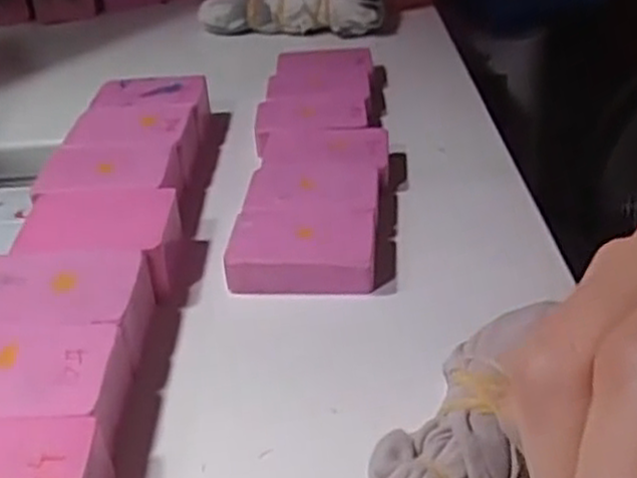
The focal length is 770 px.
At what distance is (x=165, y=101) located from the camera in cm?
46.0

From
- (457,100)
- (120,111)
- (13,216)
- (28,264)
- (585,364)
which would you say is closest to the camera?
(585,364)

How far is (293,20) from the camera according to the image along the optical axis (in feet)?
1.976

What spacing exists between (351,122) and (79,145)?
15.7 centimetres

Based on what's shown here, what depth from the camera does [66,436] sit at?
250 millimetres

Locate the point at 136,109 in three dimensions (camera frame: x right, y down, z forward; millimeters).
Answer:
(-109, -77, 457)

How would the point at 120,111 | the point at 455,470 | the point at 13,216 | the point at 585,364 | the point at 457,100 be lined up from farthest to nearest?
the point at 457,100 > the point at 120,111 > the point at 13,216 > the point at 455,470 > the point at 585,364

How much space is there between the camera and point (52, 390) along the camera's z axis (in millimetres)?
268

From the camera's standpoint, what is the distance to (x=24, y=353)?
0.285 m

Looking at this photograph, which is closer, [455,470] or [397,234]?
[455,470]

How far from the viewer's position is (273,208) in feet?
1.256

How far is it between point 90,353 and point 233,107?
10.88 inches

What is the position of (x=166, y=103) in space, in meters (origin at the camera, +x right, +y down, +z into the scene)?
(-0.091, -0.081, 0.456)

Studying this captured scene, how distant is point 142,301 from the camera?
1.060 feet

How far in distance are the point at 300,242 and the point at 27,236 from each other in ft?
0.411

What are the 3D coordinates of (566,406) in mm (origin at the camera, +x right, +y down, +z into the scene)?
(41, 28, 130)

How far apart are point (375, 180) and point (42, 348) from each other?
0.186 metres

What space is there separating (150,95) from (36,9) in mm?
322

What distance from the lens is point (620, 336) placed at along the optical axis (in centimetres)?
12.6

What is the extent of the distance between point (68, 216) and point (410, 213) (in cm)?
17.2

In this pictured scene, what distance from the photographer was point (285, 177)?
1.342 feet

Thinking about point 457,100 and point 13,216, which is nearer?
point 13,216

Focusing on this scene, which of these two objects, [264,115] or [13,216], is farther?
[264,115]
